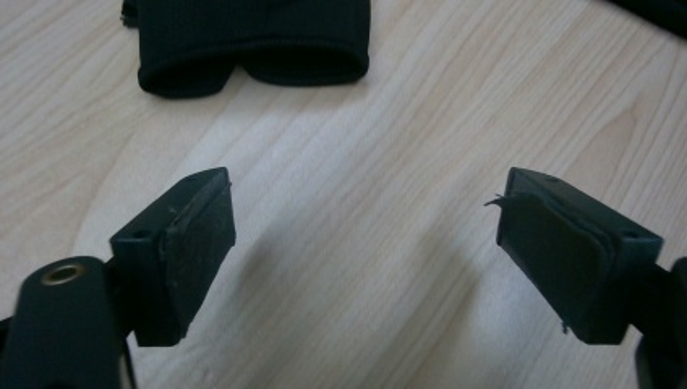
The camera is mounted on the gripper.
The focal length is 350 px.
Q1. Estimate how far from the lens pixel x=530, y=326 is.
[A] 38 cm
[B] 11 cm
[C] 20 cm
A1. [B]

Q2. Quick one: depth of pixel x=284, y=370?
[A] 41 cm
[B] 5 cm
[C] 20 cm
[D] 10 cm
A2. [D]

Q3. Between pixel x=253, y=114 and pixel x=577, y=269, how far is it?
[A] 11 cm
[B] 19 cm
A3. [A]

